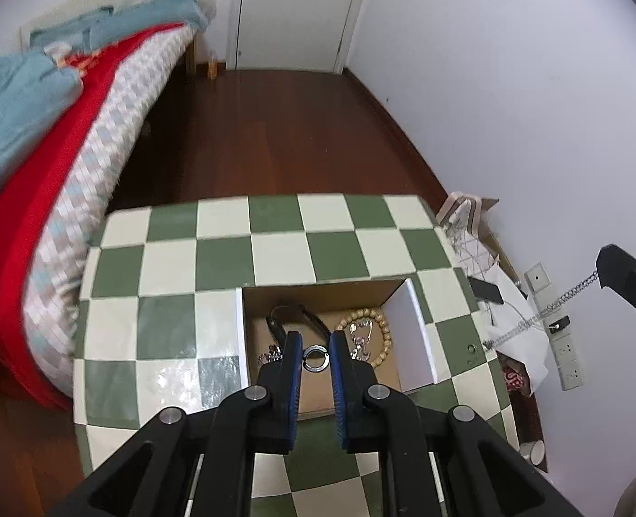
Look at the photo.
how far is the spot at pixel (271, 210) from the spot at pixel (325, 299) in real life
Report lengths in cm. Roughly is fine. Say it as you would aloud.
Seventeen centimetres
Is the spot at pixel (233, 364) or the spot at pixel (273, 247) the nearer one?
The spot at pixel (233, 364)
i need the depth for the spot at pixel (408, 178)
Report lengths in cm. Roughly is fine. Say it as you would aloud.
One hundred twenty-seven centimetres
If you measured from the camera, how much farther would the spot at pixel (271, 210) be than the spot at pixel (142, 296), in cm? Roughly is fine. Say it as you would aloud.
Eleven centimetres
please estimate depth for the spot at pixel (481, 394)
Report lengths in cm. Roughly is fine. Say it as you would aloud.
Thirty centimetres
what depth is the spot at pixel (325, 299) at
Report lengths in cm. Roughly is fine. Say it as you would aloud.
Twenty-nine centimetres
